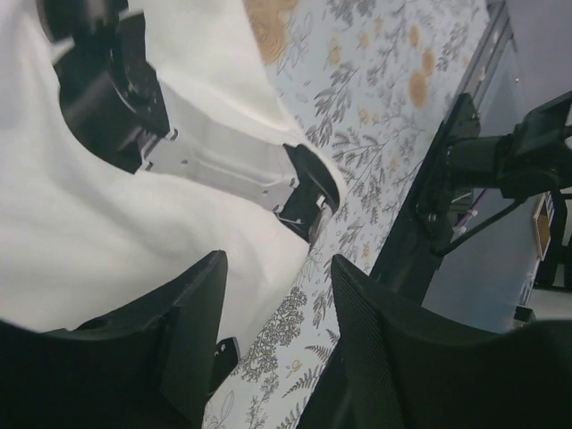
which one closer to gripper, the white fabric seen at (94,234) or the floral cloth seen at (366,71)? white fabric
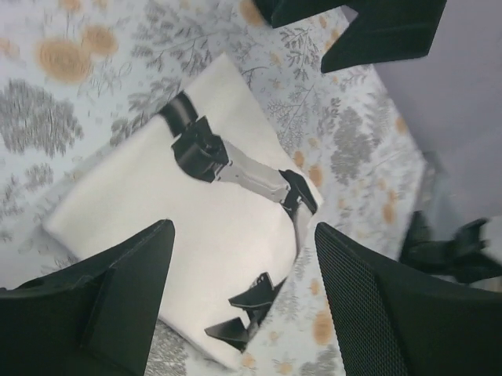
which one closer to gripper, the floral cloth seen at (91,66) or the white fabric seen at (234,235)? white fabric
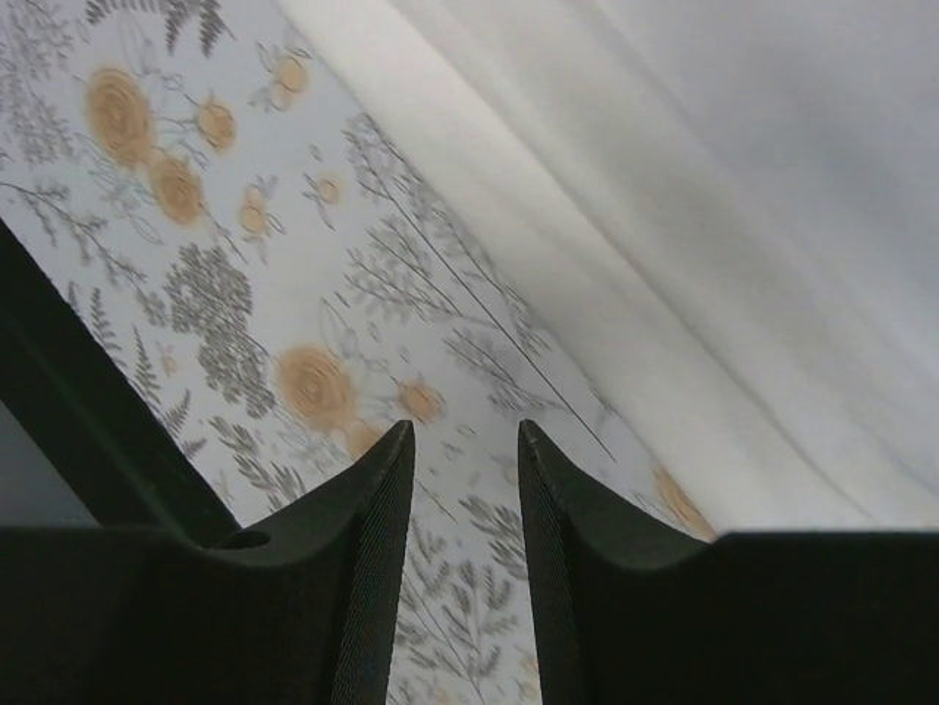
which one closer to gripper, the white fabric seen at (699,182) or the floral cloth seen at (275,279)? white fabric
